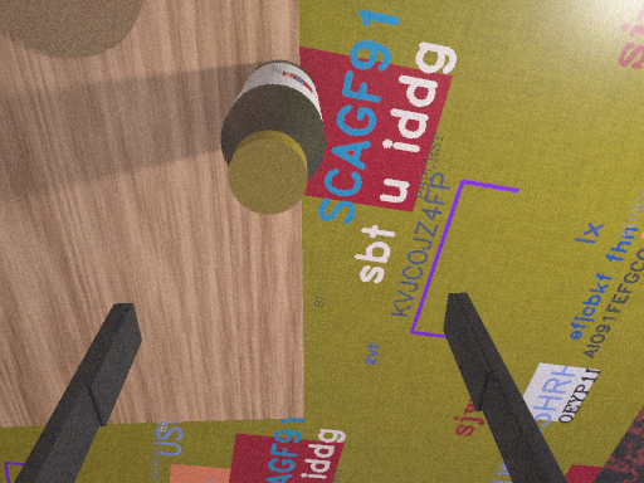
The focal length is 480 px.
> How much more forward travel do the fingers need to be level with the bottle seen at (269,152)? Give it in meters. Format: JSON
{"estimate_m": 0.061}
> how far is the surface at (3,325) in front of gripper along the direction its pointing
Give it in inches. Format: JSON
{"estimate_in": 8.3}
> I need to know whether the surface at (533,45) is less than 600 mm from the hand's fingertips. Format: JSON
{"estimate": true}
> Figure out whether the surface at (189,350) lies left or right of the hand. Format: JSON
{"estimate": "left"}
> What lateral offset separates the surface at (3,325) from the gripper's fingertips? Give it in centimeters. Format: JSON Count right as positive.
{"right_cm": -24.3}
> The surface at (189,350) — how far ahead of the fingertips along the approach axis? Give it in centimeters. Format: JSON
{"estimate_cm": 20.9}
